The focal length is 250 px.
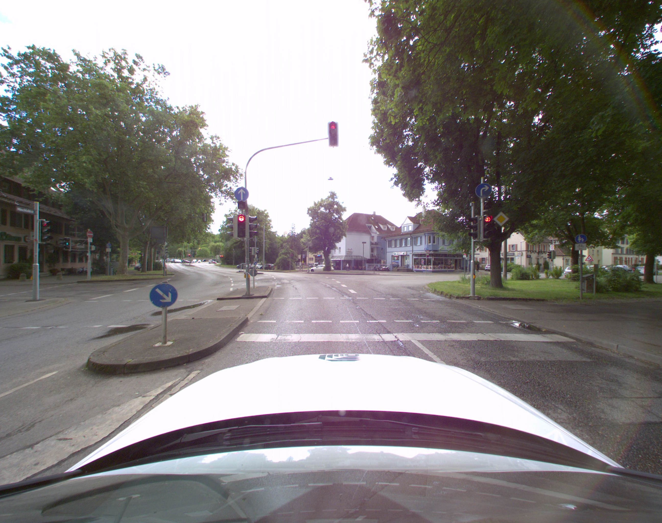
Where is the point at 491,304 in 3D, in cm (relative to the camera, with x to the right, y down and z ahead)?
(569, 159, 905)

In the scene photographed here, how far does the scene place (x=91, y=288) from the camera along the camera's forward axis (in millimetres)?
15722

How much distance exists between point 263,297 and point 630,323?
441 inches

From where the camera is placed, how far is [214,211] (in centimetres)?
3662

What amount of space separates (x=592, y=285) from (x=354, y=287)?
42.5 feet

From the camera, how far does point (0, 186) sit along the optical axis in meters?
21.4

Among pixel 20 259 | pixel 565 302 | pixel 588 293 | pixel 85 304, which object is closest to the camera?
pixel 85 304

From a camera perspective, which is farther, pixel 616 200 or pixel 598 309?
pixel 616 200

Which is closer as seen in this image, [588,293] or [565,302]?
[565,302]

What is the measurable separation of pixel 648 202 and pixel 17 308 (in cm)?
2868

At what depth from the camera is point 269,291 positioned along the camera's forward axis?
1173 centimetres

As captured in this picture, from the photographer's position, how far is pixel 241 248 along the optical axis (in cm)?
7315

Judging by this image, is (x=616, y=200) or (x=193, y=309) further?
(x=616, y=200)

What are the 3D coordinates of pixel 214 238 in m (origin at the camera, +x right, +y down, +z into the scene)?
(-26.11, -4.50, 53.50)

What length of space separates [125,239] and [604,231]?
48.1m

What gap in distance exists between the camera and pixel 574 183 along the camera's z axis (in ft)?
29.3

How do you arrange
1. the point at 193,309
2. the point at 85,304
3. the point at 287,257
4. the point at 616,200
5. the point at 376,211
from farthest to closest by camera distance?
the point at 376,211 > the point at 287,257 > the point at 616,200 > the point at 85,304 > the point at 193,309

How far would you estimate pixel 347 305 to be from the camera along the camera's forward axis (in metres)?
8.60

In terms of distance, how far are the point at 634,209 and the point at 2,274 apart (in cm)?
4584

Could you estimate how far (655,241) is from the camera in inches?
661

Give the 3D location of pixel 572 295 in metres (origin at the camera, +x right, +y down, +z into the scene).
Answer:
(11.22, 1.67, 11.73)

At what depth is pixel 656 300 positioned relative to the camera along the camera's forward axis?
11.1 metres

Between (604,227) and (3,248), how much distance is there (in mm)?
55978
